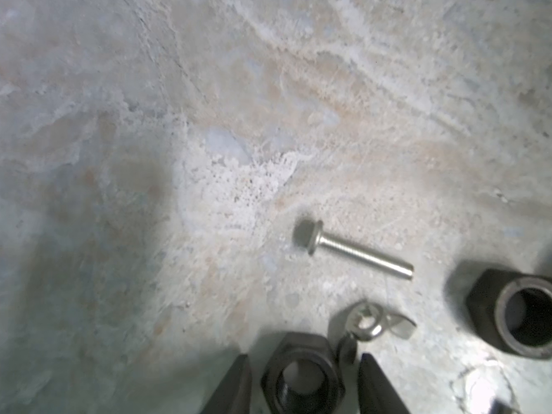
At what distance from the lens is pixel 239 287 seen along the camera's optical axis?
0.10 meters

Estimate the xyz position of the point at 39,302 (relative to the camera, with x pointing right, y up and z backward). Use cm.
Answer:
(-8.8, -3.4, -11.4)

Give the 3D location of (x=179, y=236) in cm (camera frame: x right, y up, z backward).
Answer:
(-3.5, -1.0, -10.7)

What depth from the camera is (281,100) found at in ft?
0.34

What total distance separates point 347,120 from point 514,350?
0.284 feet

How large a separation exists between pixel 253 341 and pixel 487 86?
121 millimetres

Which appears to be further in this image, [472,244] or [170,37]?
[170,37]

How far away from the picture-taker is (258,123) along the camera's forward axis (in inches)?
4.16

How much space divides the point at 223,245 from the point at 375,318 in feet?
0.19

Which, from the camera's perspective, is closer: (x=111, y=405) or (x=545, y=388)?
(x=545, y=388)

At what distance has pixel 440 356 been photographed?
90 millimetres

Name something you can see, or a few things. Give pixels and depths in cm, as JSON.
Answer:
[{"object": "black hex nut", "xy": [302, 382], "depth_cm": 9.4}, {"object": "silver screw", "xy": [355, 249], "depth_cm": 9.5}, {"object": "grey marbled worktop", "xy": [124, 169], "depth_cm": 11.3}]

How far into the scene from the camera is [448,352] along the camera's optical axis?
9.0cm

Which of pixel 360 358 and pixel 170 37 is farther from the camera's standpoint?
pixel 170 37

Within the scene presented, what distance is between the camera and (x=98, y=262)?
11.1 cm

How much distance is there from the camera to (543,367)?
85 millimetres

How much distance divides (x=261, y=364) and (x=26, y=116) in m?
0.13

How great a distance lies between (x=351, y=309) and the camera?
96 millimetres
